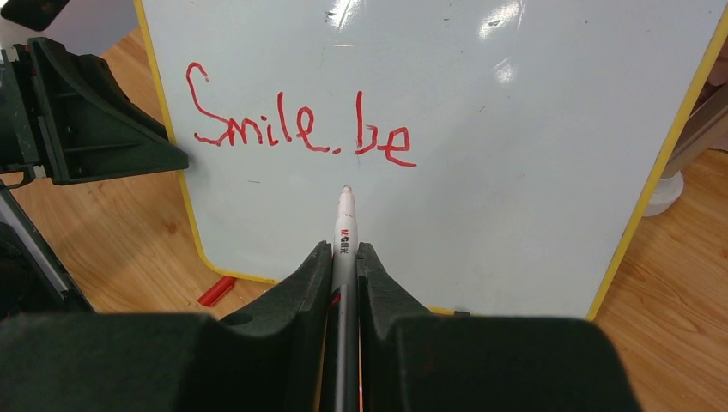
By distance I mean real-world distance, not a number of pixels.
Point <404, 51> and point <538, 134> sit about 9.9 cm from each other.
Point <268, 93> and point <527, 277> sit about 23.9 cm from each other.
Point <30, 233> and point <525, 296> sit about 56.1 cm from each other.
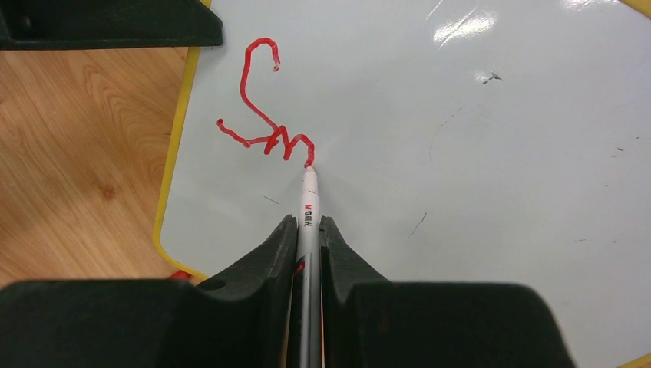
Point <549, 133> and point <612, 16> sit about 5.1 cm from each other.
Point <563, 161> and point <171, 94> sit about 33.5 cm from each other.
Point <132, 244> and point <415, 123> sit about 26.4 cm from each other.
